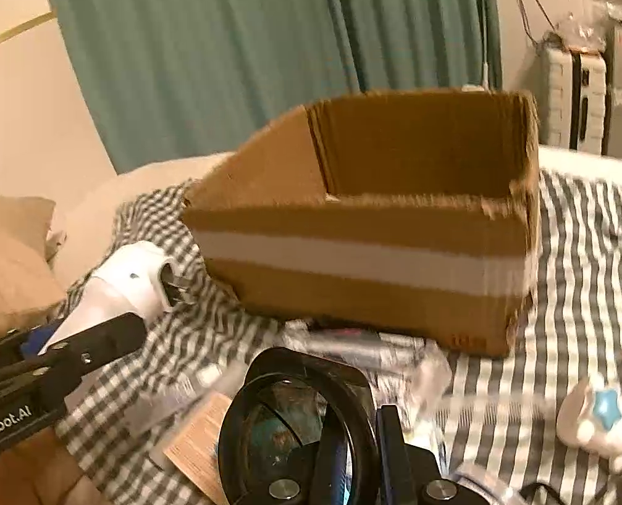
What distance separates the brown card at (197, 446) from the camera in mm? Format: JSON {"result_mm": 258}
Let me know the depth of the blue star at (602, 418). Use mm. Format: JSON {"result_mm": 163}
Which object, pixel (270, 163) or the box at (374, 249), has more distance to the camera? Format: JSON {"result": "pixel (270, 163)"}
Which one is more distant from the lens: pixel (270, 391) or the tissue pack at (355, 344)? Format: JSON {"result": "tissue pack at (355, 344)"}
